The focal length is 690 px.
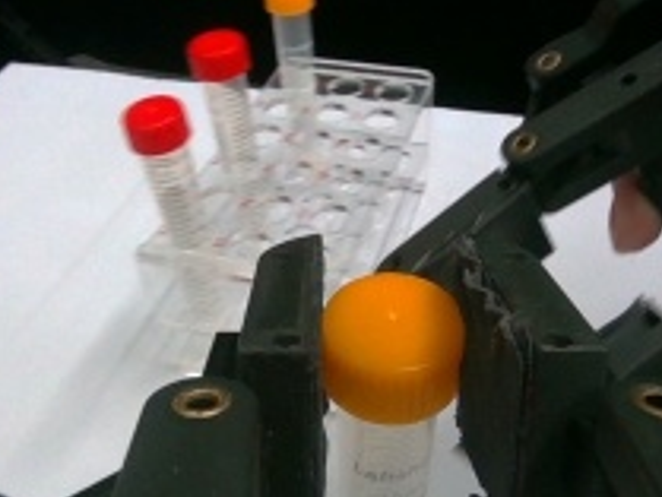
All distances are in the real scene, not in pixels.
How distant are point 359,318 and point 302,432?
0.017m

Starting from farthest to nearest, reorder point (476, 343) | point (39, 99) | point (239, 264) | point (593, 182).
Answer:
point (39, 99) → point (239, 264) → point (593, 182) → point (476, 343)

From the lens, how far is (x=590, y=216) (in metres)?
0.368

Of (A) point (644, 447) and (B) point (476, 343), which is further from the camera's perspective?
(B) point (476, 343)

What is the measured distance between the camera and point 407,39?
3.181 ft

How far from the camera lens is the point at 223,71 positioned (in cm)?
25.5

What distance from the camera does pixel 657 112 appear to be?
0.470 ft

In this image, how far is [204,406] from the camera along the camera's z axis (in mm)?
70

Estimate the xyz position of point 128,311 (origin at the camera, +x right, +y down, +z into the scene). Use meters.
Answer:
(-0.099, 0.031, 0.332)

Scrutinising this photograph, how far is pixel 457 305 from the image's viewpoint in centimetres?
9.3

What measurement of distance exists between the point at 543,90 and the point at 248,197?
147 mm

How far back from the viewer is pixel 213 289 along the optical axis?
0.882 ft

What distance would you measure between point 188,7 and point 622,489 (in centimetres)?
117.6

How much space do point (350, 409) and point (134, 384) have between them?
9.13 inches

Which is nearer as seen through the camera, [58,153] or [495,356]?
[495,356]

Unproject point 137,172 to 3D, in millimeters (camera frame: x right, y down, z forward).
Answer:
(-117, -46, 415)

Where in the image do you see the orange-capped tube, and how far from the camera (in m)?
(388,441), 0.095 m

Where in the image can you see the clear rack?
(353, 144)

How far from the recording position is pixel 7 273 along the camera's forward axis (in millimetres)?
356
